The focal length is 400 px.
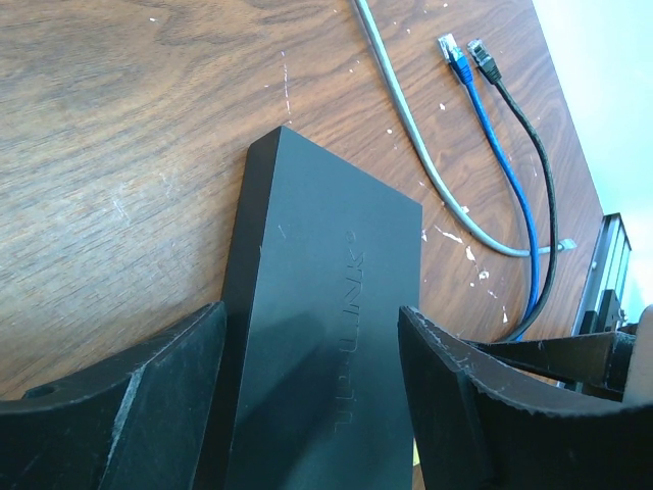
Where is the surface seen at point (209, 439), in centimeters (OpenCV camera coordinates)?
(-4.1, 6.4, 13.2)

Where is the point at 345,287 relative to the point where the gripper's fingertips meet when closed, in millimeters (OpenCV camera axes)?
(13, -8, 22)

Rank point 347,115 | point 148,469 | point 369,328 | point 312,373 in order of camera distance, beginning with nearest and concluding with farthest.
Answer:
1. point 148,469
2. point 312,373
3. point 369,328
4. point 347,115

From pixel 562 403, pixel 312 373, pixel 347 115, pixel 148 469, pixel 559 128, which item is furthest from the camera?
pixel 559 128

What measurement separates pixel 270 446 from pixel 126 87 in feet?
0.46

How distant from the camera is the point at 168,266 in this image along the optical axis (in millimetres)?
148

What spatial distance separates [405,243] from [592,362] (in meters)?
0.09

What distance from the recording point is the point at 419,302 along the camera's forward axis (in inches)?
9.91

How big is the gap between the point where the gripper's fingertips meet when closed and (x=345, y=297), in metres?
0.03

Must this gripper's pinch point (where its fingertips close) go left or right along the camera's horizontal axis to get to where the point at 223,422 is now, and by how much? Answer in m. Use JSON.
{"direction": "left", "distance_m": 0.027}

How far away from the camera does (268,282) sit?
145 millimetres

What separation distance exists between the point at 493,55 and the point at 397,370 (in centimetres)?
36.5

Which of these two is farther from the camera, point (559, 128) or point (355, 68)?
point (559, 128)

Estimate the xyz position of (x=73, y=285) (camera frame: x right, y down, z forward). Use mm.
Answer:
(-83, 12, 126)

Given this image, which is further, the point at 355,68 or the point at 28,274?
the point at 355,68

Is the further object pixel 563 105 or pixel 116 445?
pixel 563 105

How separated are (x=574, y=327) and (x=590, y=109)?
360 mm

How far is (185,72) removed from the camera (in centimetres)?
16.5

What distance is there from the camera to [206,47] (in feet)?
0.57

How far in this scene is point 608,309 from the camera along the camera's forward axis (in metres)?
0.52

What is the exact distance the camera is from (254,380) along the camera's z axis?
133 mm

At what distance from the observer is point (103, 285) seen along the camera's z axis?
13.2 centimetres

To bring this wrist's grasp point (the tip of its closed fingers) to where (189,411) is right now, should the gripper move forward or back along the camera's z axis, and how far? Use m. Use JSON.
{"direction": "back", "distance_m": 0.039}

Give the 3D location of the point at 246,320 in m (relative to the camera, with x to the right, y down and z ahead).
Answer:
(-0.030, 0.025, 0.139)

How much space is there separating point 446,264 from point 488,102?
19.1 centimetres

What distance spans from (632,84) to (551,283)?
0.41 m

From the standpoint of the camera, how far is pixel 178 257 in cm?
15.1
